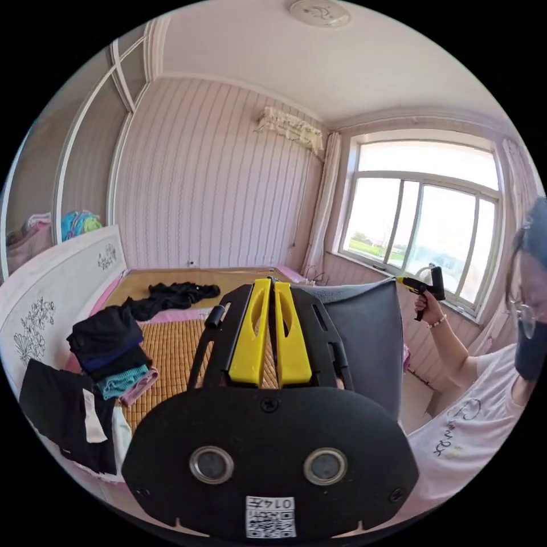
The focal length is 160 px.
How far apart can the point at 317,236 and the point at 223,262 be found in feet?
4.614

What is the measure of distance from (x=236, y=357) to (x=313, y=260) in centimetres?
241.7

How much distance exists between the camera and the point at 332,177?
1.968 m

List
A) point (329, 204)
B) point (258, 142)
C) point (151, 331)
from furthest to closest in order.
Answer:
1. point (329, 204)
2. point (258, 142)
3. point (151, 331)

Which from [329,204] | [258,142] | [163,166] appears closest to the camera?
[163,166]

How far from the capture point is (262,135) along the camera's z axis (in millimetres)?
1532

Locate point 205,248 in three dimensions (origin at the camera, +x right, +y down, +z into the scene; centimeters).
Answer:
(-85.6, -37.3, 183.9)

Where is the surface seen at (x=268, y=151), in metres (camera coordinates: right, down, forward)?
(-0.098, -1.631, 1.662)

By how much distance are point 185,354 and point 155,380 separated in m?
0.213

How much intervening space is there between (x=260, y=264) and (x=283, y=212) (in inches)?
31.56

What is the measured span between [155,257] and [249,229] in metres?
1.220

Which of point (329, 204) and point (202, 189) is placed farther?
point (329, 204)

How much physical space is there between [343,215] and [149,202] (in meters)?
2.534

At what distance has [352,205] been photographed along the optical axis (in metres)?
2.075

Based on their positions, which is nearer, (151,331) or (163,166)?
(151,331)

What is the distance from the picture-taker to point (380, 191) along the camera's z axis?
5.519 ft

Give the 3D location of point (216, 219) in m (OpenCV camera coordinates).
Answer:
(-0.704, -0.709, 1.764)

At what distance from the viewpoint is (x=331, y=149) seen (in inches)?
72.74

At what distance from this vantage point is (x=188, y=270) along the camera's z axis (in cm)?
170.6

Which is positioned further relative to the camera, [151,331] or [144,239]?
[144,239]

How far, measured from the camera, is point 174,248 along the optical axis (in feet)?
5.397

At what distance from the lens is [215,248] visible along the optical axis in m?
1.903

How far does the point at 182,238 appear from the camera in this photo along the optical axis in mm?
1646
